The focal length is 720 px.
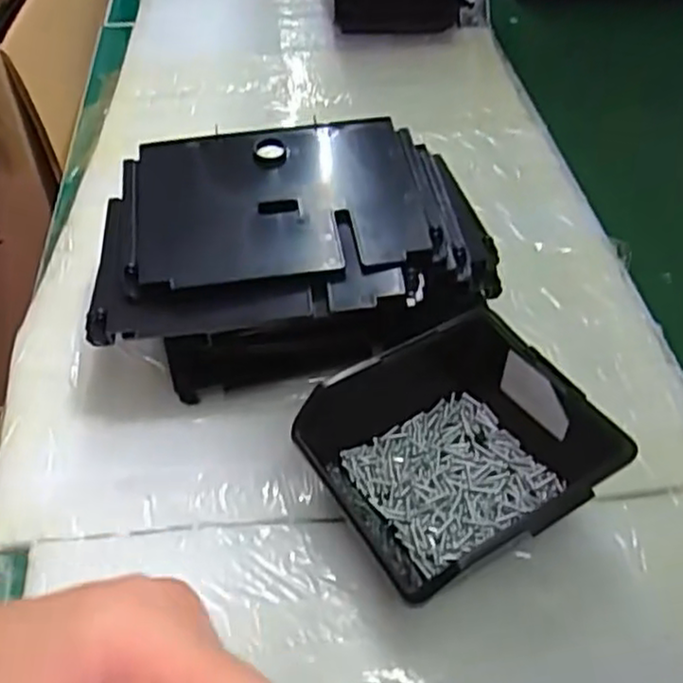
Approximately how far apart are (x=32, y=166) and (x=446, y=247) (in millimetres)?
395

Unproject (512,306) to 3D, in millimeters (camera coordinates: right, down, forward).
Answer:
(121, -25, 508)

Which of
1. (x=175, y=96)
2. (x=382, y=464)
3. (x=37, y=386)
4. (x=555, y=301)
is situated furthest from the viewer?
(x=175, y=96)

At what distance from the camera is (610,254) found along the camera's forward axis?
543 mm

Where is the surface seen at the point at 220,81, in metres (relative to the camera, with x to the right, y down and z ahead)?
(-0.117, -0.253, 0.697)

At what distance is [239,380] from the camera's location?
0.441 metres

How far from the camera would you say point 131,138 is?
0.657 m

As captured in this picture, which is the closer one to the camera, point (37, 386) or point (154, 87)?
point (37, 386)

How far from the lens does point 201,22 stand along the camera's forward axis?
32.11 inches

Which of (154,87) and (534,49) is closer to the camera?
(154,87)

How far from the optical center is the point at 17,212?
64.2 centimetres

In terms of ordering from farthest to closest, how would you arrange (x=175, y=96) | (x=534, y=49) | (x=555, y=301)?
(x=534, y=49) → (x=175, y=96) → (x=555, y=301)

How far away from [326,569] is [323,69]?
57.6cm

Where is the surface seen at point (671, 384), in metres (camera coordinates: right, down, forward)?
(0.209, 0.027, 0.454)

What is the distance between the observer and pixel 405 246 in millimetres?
401

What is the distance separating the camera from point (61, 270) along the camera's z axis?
0.540 metres

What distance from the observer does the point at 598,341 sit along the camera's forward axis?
47.7cm

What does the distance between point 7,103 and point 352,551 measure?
453mm

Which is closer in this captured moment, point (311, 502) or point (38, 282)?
point (311, 502)

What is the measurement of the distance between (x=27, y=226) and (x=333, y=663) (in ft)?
1.612

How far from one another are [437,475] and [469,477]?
0.060 ft

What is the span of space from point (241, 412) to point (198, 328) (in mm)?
67

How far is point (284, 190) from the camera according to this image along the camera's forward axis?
431 mm
